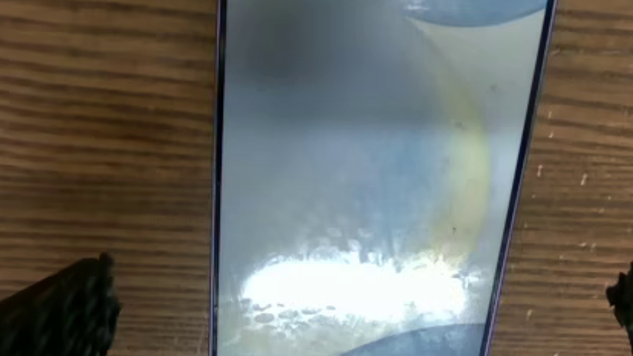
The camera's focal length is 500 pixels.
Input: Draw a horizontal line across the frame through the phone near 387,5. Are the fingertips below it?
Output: Yes.
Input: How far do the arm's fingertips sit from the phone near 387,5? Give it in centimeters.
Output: That's about 6.5 centimeters.
